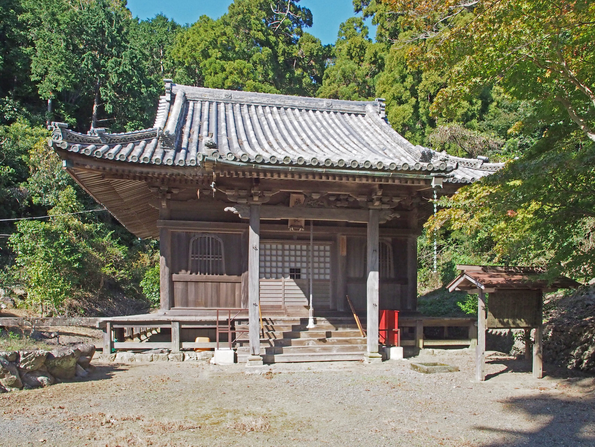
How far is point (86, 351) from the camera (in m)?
8.836
